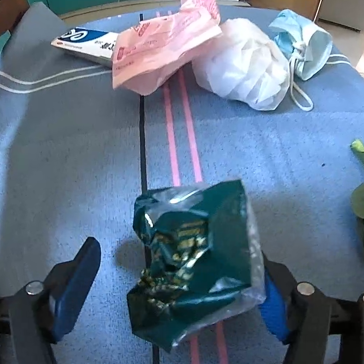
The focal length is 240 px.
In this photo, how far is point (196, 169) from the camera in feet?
0.506

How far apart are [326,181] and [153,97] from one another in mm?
147

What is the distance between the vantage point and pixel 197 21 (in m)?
0.132

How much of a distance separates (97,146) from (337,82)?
0.787ft

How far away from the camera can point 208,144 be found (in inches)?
6.43

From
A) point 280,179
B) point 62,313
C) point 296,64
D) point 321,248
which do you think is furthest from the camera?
point 296,64

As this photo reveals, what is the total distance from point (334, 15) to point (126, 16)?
5.884 ft

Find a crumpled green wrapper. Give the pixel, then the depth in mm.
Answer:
[194, 261], 84 mm

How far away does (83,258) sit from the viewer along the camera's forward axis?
92 mm

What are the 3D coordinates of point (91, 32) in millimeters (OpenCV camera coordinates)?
(-93, -159, 207)

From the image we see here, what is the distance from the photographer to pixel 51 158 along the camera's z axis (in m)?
0.159

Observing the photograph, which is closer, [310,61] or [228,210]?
[228,210]

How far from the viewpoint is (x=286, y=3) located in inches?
36.66

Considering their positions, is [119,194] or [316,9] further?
[316,9]

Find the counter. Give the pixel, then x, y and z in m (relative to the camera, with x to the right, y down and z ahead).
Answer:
(61, 162), at (-0.086, -0.014, 0.157)

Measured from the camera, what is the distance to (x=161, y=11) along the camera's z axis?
24.4 centimetres

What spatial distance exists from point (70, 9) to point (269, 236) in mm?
1570

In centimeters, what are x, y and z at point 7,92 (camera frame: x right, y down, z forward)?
(-17.4, -9.1, 18.5)

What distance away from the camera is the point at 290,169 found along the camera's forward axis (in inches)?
6.09
